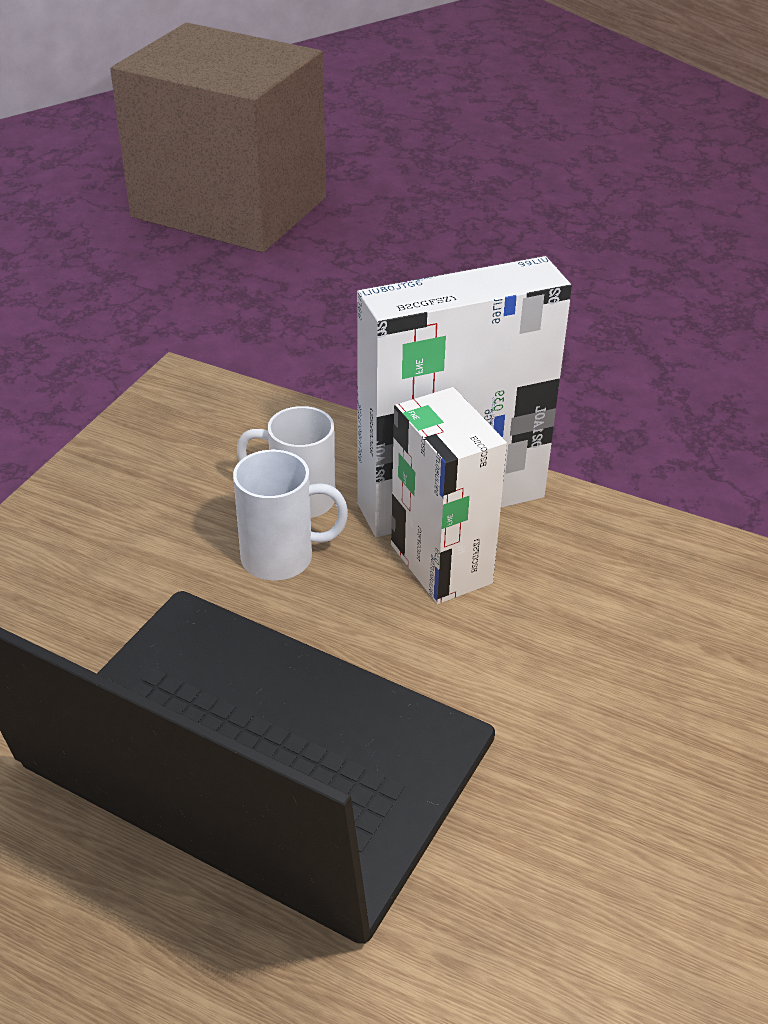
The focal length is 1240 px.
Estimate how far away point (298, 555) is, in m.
1.230
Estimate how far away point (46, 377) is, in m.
3.008
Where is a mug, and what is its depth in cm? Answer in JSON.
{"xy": [279, 518], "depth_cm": 118.6}
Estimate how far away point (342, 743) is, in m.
1.074
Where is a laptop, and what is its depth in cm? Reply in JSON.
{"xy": [234, 784], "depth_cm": 84.9}
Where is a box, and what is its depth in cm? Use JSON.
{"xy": [468, 352], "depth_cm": 117.2}
